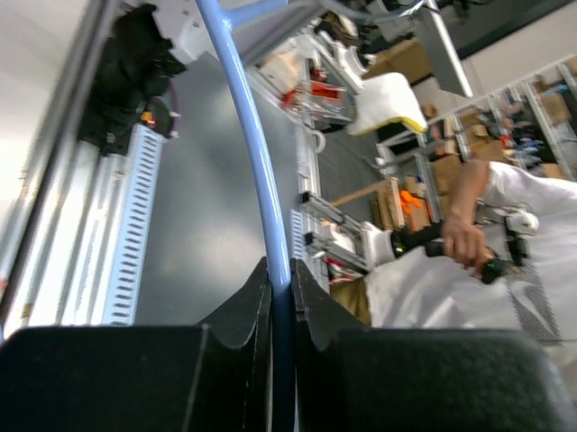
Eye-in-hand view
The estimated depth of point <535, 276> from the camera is 81 centimetres.
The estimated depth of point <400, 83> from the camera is 199 centimetres.
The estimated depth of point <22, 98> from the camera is 42 centimetres.
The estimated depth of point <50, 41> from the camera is 48 centimetres.
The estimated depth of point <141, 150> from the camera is 53 centimetres.
